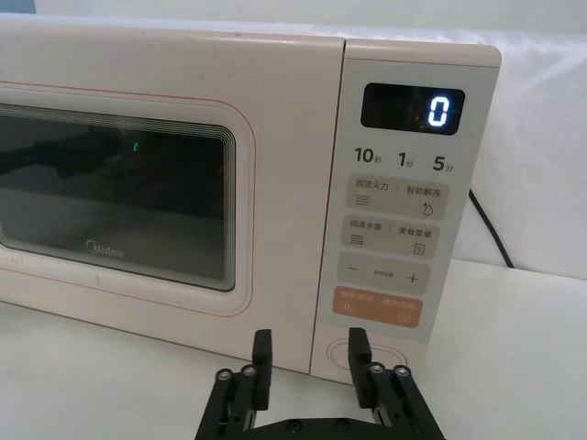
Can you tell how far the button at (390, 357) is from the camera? about 25.5 cm
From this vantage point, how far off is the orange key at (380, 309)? about 24.3 cm
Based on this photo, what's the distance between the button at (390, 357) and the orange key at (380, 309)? about 4.1 cm
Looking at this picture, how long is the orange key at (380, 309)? about 5.8 cm
